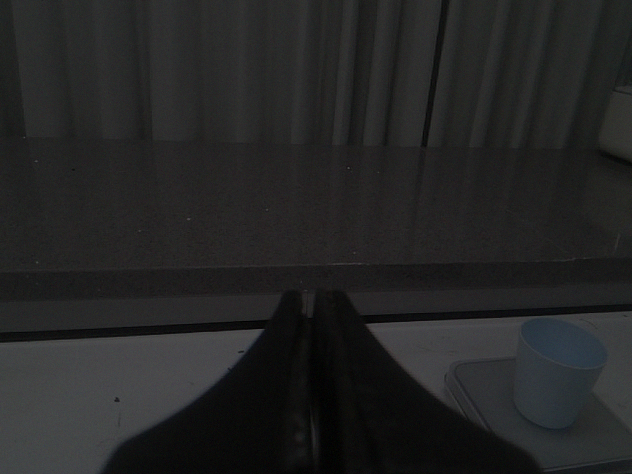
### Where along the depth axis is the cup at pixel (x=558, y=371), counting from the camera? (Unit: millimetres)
429mm

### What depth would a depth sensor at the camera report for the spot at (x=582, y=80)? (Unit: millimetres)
1236mm

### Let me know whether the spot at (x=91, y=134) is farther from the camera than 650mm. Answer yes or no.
yes

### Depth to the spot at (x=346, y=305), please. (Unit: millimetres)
113mm

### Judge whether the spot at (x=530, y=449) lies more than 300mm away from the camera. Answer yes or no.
yes

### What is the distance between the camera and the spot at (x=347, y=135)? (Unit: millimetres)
1229mm

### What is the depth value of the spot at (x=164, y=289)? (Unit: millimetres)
602mm

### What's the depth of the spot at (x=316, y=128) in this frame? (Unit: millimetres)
1222mm

